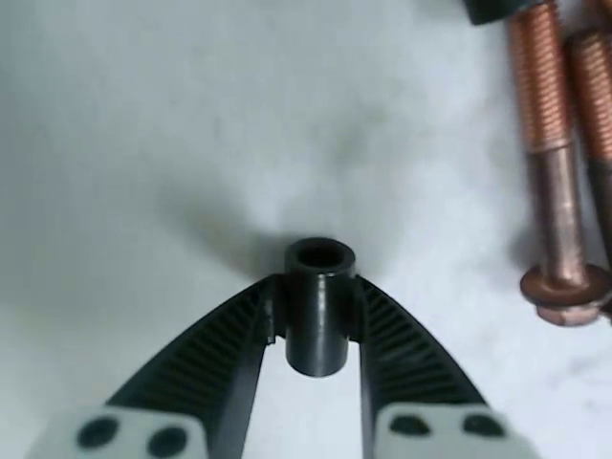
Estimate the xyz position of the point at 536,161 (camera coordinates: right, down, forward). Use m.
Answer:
(0.051, -0.016, 0.099)

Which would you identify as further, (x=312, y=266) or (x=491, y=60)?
(x=312, y=266)

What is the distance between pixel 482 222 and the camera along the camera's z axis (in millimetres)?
108

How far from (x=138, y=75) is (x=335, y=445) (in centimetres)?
13.7

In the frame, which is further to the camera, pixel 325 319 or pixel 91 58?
pixel 325 319

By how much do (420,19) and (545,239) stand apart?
0.060m

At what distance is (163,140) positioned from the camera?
0.333 feet

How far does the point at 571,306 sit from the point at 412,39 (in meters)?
0.072

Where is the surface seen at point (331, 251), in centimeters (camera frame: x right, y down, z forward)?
(0.4, 0.6, 11.5)

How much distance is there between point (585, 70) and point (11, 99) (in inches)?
4.93

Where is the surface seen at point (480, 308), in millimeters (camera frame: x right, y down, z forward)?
(46, 22, 121)

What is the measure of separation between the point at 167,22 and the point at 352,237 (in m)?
0.065

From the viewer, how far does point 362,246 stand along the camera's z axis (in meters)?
0.113

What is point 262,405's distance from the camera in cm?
14.9

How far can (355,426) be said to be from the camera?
15.2 centimetres

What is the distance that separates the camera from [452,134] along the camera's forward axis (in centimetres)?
9.8

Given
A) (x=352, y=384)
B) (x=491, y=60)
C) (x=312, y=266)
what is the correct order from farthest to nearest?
1. (x=352, y=384)
2. (x=312, y=266)
3. (x=491, y=60)

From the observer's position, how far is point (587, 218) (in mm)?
107

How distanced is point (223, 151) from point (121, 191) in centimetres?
2.9

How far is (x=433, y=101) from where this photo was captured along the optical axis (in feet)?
0.312

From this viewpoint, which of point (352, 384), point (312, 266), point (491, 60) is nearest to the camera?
point (491, 60)

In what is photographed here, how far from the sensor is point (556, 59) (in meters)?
0.088
